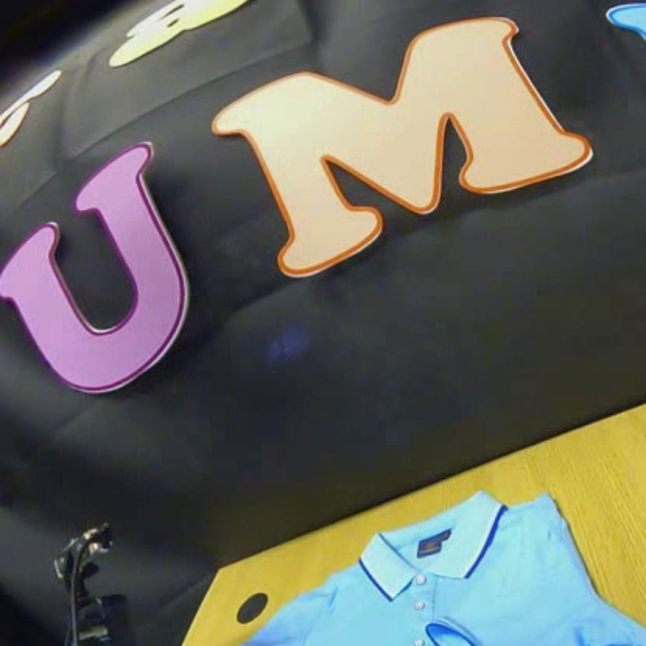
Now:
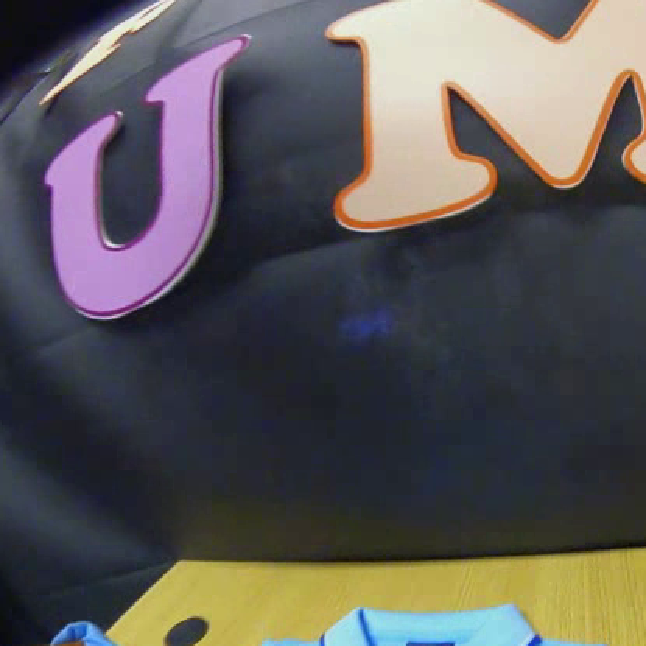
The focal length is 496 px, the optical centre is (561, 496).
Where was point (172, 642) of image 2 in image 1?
[243, 618]
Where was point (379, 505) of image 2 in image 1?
[368, 458]
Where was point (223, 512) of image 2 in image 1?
[252, 504]
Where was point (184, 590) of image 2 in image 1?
[235, 584]
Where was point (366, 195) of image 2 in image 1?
[298, 251]
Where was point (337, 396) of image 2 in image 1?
[317, 389]
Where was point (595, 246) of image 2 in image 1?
[460, 243]
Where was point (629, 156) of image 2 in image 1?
[464, 177]
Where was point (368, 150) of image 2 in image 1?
[286, 219]
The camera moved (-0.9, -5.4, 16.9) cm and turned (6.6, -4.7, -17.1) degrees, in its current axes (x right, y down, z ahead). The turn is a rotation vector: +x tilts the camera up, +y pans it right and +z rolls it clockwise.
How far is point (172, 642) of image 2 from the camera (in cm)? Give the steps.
Match in image 1: (243, 618)
Lens distortion: too large to triangulate
Estimated depth ≈ 34.2 cm
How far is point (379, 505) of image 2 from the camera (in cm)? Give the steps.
Match in image 1: (368, 458)
Lens distortion: too large to triangulate
Estimated depth ≈ 40.9 cm
